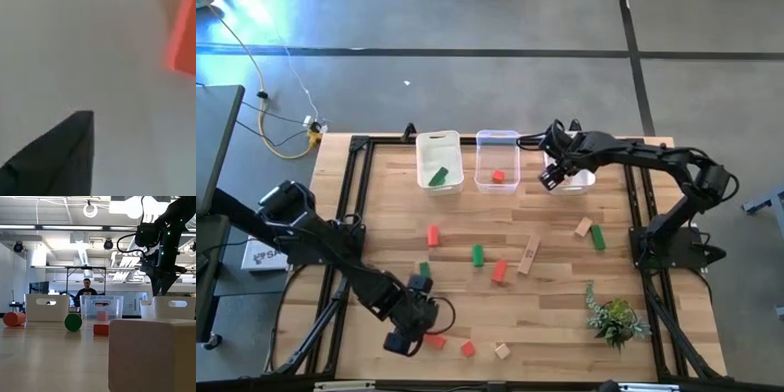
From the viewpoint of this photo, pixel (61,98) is 6.3 in away.
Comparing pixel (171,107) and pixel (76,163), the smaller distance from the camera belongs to pixel (76,163).
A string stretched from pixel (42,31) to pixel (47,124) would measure 1.3 in.
